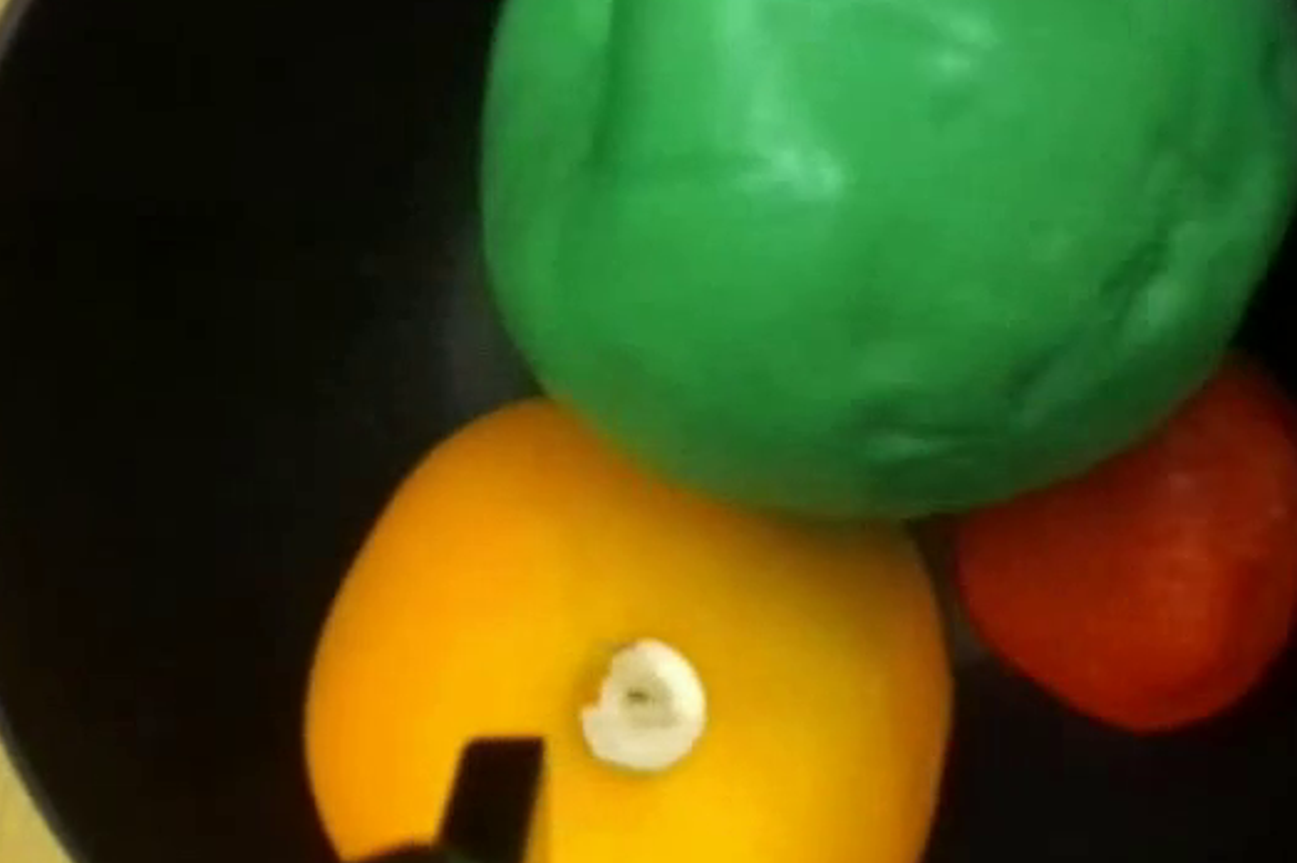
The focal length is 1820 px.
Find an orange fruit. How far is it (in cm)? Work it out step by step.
Position in the image: (745, 809)
Endpoints: (333, 605), (932, 815)
Span in the image = sqrt((932 - 333)^2 + (815 - 605)^2) = 635 px
True span: about 7.4 cm
Depth = focal length * true span / span in the image = 1820 * 7.4 / 635 = 21.2 cm
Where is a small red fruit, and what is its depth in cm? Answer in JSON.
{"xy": [1149, 566], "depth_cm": 20.6}
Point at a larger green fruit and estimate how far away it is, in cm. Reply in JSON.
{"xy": [889, 92], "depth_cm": 14.1}
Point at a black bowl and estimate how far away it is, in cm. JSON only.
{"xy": [219, 145], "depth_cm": 20.6}
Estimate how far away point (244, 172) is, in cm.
21.1
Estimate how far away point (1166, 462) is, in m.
0.20
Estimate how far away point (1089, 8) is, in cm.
14.1
